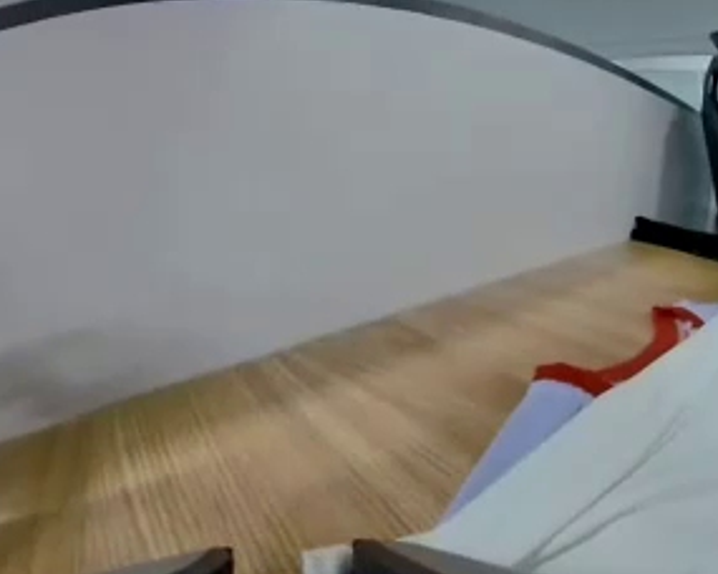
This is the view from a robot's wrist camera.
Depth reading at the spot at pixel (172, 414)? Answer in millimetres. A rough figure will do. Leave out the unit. 190
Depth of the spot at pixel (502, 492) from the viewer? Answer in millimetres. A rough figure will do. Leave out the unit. 136
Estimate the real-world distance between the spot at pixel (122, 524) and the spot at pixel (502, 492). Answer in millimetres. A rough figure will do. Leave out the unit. 156
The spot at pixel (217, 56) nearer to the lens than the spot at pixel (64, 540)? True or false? false
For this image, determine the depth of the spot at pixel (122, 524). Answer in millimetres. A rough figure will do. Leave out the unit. 114
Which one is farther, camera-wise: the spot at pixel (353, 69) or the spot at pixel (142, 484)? spot at pixel (353, 69)
